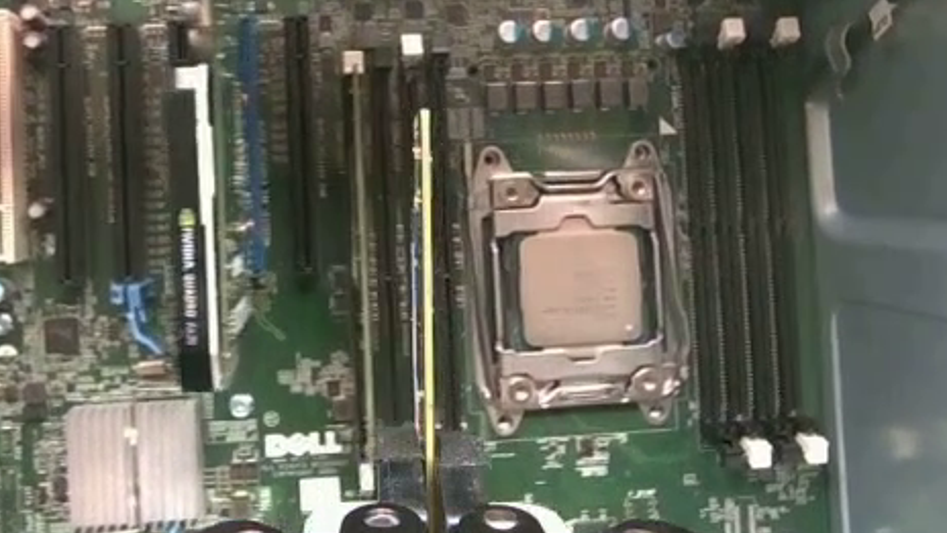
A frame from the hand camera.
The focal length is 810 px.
> Is the square processor socket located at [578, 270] narrow enough to fit between fingers with a 0.02 m opening? Write 1 for yes and 0 for no.
0
> In the picture, would the square processor socket be moved right or left to get to the motherboard located at [292, 184]?
left
> Regarding the picture, is the motherboard located at [292, 184] down or up from the square processor socket?
up
